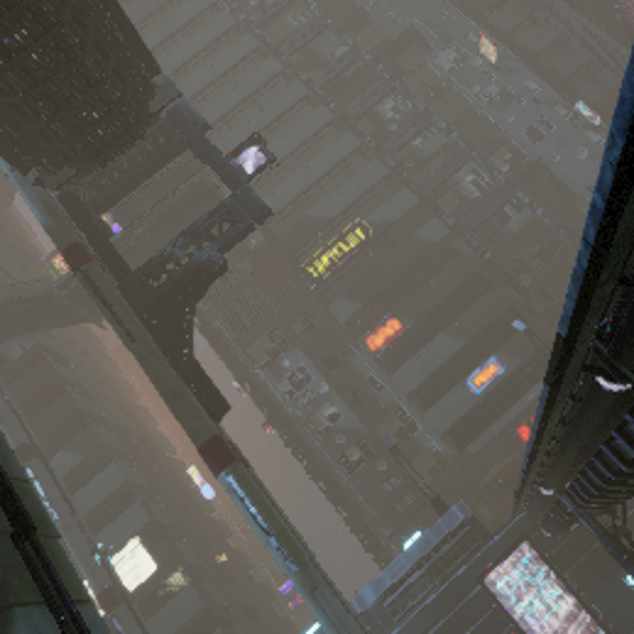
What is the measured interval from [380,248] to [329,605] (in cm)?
3033

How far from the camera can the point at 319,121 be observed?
53.7m

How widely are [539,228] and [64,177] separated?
3555cm

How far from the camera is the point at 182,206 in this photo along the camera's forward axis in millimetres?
48531

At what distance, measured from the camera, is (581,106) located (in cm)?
5335

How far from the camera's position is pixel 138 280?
28503mm

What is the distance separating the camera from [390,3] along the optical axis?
5913 cm

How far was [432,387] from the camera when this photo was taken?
47.0m

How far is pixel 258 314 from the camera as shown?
52.1 meters

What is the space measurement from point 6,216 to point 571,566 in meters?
61.1

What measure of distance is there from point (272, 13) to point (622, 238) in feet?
188

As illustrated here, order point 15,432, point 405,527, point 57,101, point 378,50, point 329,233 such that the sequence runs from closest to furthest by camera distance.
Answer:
point 57,101 → point 15,432 → point 405,527 → point 329,233 → point 378,50

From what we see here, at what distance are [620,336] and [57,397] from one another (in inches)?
2027

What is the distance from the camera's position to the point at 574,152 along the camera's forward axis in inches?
2056

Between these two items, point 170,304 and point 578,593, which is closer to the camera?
point 170,304

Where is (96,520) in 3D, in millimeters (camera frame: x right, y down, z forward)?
(-13884, 12481, 52021)

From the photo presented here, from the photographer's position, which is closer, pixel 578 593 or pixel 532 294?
pixel 578 593

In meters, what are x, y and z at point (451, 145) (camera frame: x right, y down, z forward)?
(9.64, -12.44, 54.44)

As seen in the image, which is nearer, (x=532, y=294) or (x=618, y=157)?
(x=618, y=157)

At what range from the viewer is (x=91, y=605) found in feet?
33.8

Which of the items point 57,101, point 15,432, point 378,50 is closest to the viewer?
point 57,101

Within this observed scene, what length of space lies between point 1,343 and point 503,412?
33484 mm

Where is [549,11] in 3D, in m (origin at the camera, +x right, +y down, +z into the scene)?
(17.51, -23.17, 56.03)
